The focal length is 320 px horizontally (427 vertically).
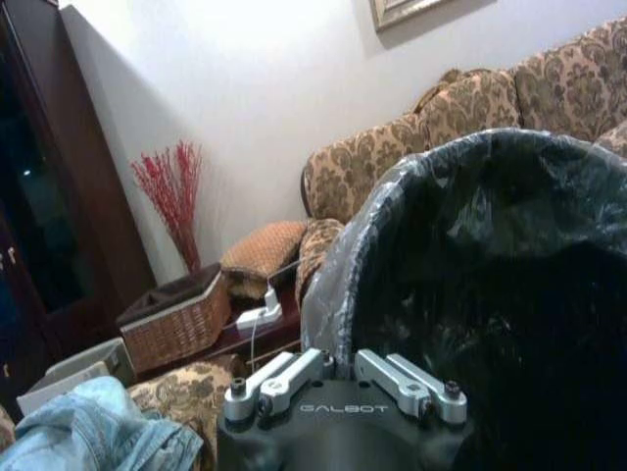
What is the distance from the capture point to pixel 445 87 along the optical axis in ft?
6.385

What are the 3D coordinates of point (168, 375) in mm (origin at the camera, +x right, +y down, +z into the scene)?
(-489, 332, 1041)

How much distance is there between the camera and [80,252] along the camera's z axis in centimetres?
173.5

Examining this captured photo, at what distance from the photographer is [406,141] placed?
1.810m

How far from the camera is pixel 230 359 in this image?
1004 millimetres

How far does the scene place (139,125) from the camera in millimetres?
2010

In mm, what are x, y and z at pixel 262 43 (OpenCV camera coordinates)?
(-341, -907, 1967)

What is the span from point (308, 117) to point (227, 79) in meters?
0.528

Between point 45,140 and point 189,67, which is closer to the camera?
point 45,140

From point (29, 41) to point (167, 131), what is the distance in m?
0.683

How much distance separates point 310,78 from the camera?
2.008 metres

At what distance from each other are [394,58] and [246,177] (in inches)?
43.27

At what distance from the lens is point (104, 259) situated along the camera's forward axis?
175.8 cm

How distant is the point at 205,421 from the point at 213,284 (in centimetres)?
69.2

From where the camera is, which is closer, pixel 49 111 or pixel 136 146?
pixel 49 111

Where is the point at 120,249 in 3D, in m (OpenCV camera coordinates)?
(-1.176, 0.044, 1.895)

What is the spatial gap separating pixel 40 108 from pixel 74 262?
60.8 cm

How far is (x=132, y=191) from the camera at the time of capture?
2.067 metres

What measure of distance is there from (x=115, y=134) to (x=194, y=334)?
1.244 m

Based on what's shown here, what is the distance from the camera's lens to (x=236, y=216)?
6.935 feet

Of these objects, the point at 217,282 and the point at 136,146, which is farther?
the point at 136,146
